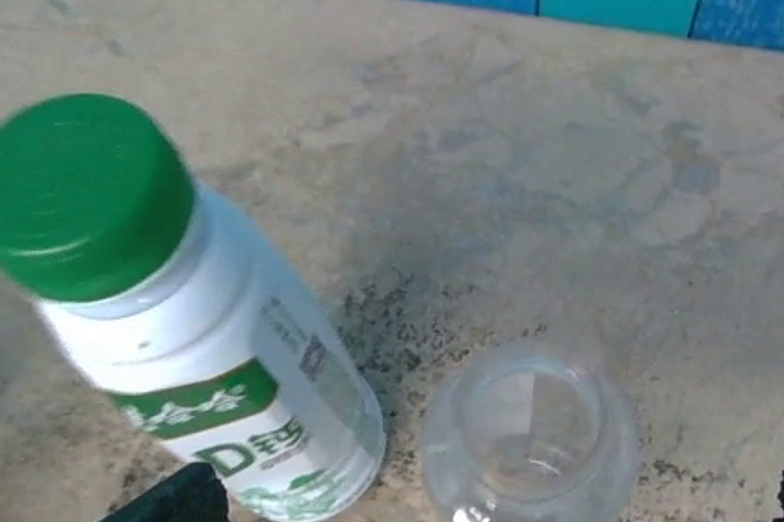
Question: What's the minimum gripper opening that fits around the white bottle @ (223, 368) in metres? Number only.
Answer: 0.052

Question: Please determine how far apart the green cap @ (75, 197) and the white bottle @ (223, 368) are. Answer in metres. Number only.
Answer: 0.055

